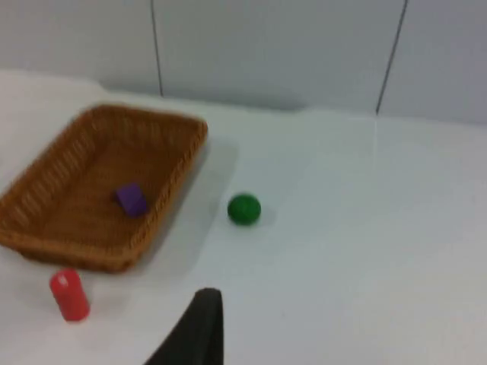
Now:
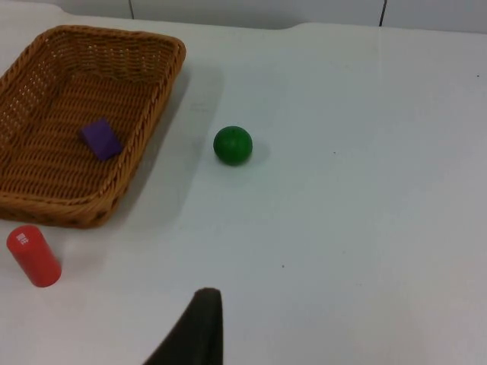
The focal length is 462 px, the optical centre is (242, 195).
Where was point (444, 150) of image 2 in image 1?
[429, 223]
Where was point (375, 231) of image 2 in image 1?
[365, 290]
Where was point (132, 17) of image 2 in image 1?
[161, 94]
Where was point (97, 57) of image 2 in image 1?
[131, 130]
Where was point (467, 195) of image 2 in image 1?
[447, 263]
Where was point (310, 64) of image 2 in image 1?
[314, 143]
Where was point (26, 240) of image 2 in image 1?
[65, 281]
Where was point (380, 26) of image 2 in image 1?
[377, 112]
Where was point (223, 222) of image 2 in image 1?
[232, 275]
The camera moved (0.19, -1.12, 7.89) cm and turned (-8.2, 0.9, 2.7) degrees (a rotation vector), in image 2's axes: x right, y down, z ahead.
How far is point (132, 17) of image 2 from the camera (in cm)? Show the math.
Same point in image 1: (161, 94)
Lens distortion: small
Without the rotation = (161, 94) rotated by (8.2, -0.9, -2.7) degrees = (143, 26)
Shift in x = 143 - 132 = 11 px
Pixels from centre = 143 - 242 = -99 px
Depth = (focal length * move right - pixels from centre * move ahead) / shift = (462 * 0.19 - (-99) * 7.89) / 11 = (87.78 - (-781.11)) / 11 = 868.89 / 11 = 79.0 cm
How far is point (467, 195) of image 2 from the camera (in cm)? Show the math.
Same point in image 1: (447, 263)
Lens distortion: small
Without the rotation = (447, 263) rotated by (8.2, -0.9, -2.7) degrees = (438, 187)
Shift in x = 438 - 467 = -29 px
Pixels from centre = 438 - 242 = 196 px
Depth = (focal length * move right - pixels from centre * move ahead) / shift = (462 * 0.19 - 196 * 7.89) / (-29) = (87.78 - 1546.44) / (-29) = -1458.66 / (-29) = 50.3 cm
